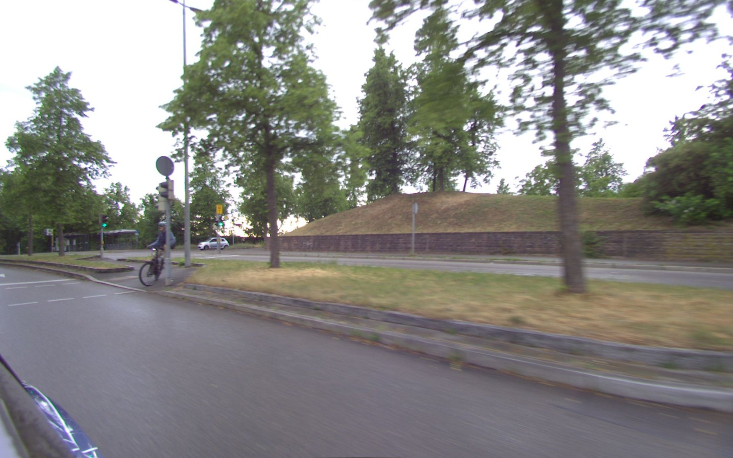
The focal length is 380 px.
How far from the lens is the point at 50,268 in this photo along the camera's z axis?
61.4 ft

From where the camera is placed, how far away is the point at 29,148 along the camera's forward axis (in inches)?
877

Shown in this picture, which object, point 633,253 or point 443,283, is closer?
point 443,283

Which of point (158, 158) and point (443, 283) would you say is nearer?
point (443, 283)

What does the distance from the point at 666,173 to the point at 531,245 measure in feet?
21.1

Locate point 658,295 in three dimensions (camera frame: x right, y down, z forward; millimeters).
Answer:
(4614, 1026, 5895)

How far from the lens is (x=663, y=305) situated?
205 inches

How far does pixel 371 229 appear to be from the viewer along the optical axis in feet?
92.1

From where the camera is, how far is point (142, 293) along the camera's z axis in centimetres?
1052

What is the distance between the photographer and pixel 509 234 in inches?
796

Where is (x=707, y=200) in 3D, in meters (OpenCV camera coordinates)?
(14.52, -1.08, 15.93)

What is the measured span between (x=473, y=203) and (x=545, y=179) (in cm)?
958

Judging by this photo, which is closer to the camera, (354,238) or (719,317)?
(719,317)

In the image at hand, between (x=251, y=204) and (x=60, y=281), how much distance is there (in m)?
28.3

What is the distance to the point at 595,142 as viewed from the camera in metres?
59.0

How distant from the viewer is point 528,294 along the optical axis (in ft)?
21.7

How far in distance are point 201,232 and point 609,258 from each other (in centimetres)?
5643

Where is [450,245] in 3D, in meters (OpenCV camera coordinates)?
(5.23, 0.98, 22.23)

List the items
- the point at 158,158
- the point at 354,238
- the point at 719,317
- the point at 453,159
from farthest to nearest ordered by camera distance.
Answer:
the point at 453,159 > the point at 354,238 > the point at 158,158 > the point at 719,317

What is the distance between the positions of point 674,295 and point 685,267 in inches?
351

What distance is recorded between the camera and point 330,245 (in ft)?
91.6

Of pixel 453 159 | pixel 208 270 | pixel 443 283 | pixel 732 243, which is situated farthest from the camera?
pixel 453 159

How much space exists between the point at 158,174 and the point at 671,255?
19.5 metres
